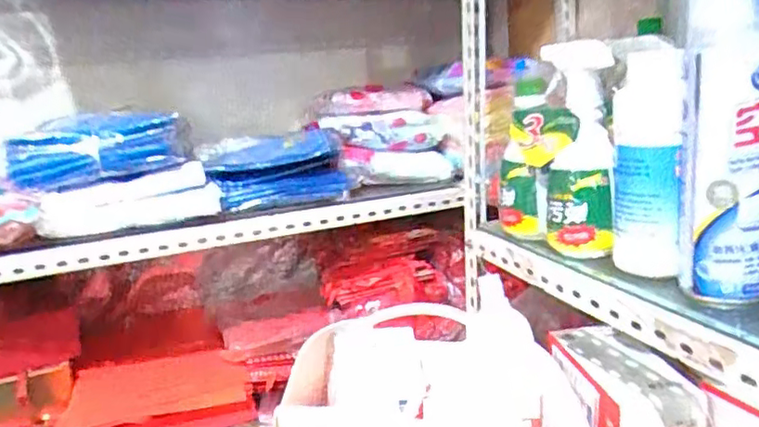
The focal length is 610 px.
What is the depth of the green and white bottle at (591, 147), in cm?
59.8
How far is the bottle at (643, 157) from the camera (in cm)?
51.8
